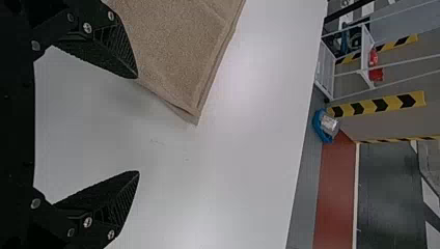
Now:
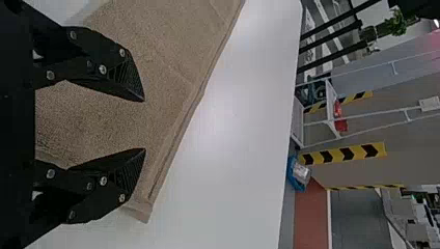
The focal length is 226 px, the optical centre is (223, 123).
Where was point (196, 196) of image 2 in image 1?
[232, 113]
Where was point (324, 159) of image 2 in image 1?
[354, 111]
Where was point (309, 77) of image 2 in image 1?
[344, 24]
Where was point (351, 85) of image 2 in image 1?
[392, 29]
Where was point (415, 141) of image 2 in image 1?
out of view
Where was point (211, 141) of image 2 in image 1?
[242, 71]
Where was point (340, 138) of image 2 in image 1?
[374, 88]
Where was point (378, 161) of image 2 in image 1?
[415, 111]
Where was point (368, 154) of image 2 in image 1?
[405, 104]
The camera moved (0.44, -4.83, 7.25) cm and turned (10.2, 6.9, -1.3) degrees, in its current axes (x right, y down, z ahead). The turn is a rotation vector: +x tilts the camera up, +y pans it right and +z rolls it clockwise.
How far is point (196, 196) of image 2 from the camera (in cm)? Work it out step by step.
Match in image 1: (232, 113)
Lens distortion: small
Without the rotation = (232, 113) rotated by (-10.2, -6.9, 1.3) degrees = (204, 153)
Parallax in y = 153 - 196 = -43 px
Pixels from centre = 153 - 123 = 30 px
Depth = (focal length * move down - pixels from centre * move ahead) / parallax = (226 * (-4.83) - 30 * 7.25) / (-43) = (-1091.58 - 217.5) / (-43) = -1309.08 / (-43) = 30.4 cm
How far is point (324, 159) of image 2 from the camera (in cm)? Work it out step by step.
Match in image 1: (354, 111)
Lens distortion: small
Without the rotation = (354, 111) rotated by (-10.2, -6.9, 1.3) degrees = (320, 153)
Parallax in y = 153 - 159 = -6 px, too small to triangulate
Estimated depth: about 226.4 cm
